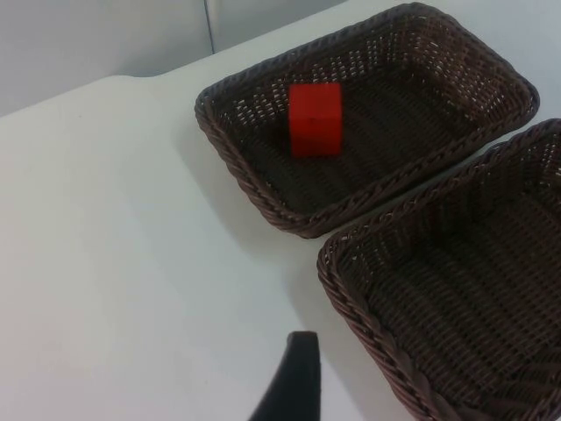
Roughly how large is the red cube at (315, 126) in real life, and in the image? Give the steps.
Physical span ≈ 6.8 cm
Opposite edges: (314, 83), (317, 155)
Span in the image = √((317 - 314)² + (155 - 83)²) = 72 px
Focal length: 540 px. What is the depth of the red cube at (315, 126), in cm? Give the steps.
Distance = focal length · physical span / span in the image = 540 · 6.8 / 72 = 51.0 cm
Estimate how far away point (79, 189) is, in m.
0.541
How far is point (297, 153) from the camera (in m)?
0.529
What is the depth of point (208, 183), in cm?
54.2
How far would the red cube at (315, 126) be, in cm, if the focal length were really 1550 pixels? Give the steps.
Distance = focal length · physical span / span in the image = 1550 · 6.8 / 72 = 146.4 cm
